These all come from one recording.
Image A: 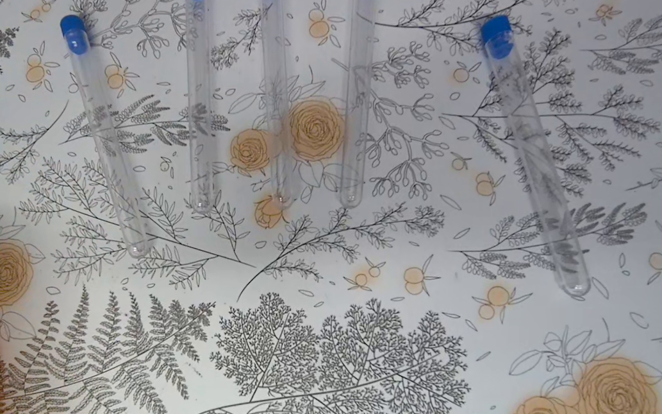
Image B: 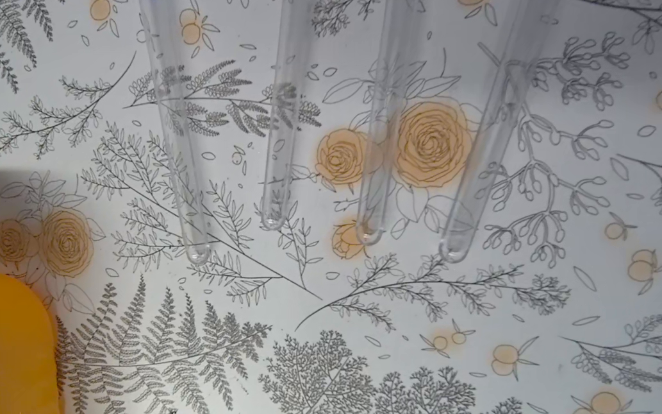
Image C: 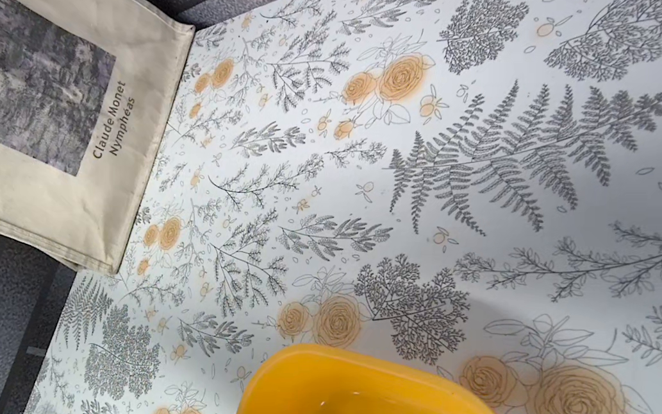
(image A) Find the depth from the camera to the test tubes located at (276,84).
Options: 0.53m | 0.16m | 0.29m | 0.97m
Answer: 0.29m
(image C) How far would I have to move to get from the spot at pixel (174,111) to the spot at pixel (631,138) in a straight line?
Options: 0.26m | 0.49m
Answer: 0.49m
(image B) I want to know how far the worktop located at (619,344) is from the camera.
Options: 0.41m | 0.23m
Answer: 0.23m
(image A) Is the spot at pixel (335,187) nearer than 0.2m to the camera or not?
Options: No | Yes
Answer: No
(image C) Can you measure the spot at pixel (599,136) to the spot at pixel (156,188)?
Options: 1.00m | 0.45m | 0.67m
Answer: 0.45m
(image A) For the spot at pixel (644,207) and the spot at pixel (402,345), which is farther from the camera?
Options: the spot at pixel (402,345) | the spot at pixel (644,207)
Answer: the spot at pixel (644,207)
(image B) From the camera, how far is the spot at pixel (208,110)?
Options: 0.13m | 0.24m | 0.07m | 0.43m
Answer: 0.24m
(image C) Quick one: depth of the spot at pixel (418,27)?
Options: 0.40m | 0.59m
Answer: 0.40m
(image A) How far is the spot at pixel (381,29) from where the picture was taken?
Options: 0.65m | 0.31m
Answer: 0.31m
